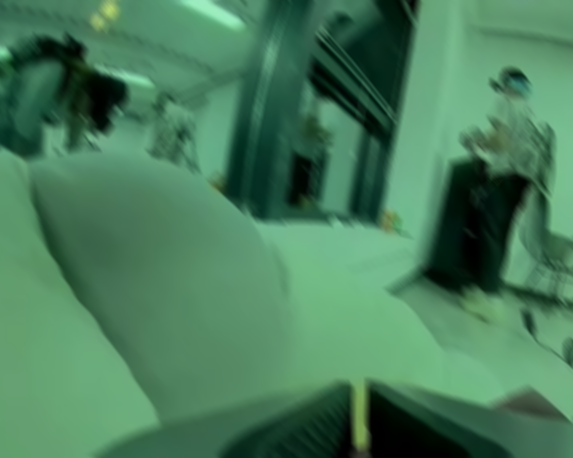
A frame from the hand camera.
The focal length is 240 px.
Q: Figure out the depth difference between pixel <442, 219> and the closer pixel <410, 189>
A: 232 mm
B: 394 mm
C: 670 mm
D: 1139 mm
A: B
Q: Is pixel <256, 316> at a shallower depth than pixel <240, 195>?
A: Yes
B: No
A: A
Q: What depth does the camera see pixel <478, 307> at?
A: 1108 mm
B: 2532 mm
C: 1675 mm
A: A
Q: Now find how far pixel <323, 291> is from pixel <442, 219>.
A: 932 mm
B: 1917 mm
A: B
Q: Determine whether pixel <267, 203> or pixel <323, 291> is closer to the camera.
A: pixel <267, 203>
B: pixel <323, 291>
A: B
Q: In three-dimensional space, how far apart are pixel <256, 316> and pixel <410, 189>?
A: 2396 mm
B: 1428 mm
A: B
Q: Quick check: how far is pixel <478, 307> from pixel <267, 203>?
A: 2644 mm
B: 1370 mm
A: B
